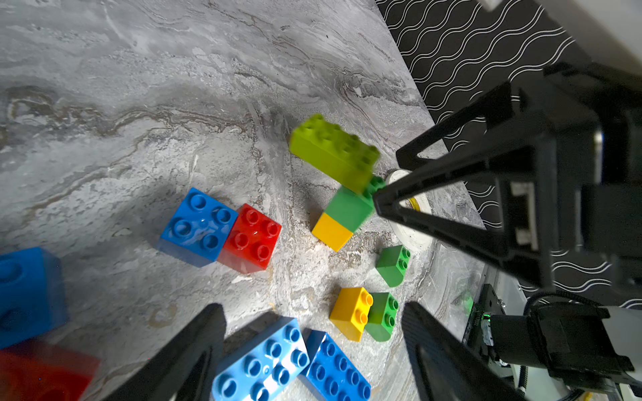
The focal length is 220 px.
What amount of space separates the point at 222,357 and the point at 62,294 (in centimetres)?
9.3

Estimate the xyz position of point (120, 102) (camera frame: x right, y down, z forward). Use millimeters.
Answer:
(-139, -58, 159)

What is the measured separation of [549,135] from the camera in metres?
0.07

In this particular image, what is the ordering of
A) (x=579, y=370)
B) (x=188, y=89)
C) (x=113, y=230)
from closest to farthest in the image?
(x=113, y=230) → (x=188, y=89) → (x=579, y=370)

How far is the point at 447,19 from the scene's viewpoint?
55.1cm

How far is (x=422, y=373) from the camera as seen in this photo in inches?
3.23

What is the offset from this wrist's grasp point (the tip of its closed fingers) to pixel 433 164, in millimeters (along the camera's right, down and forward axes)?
(57, -62, 14)

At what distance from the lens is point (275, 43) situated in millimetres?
287

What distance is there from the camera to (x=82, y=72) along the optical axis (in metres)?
0.15

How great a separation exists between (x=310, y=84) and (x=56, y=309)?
297mm

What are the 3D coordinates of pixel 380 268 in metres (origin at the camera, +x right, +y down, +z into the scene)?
(0.076, 0.088, 0.267)

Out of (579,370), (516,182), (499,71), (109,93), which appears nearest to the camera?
(516,182)

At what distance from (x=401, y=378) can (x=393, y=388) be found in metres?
0.02

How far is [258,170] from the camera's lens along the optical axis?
0.21m

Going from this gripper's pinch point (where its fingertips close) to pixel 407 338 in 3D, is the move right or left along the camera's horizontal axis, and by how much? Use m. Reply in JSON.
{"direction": "right", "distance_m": 0.038}

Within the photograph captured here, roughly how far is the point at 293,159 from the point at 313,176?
29 millimetres

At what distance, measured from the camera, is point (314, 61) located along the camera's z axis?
330 mm

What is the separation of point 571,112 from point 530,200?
32mm

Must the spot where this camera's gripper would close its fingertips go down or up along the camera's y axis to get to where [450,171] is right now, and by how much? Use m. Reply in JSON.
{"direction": "up", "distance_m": 0.058}

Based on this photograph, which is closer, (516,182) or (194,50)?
(516,182)

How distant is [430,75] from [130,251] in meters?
0.71

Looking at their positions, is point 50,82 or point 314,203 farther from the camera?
point 314,203

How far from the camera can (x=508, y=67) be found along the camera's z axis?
0.50m

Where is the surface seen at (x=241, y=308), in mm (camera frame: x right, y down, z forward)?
(-55, 82, 167)

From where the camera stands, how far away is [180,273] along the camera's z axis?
0.15 meters

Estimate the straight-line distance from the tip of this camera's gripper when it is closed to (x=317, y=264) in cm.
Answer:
12.6

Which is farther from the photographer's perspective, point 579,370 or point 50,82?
point 579,370
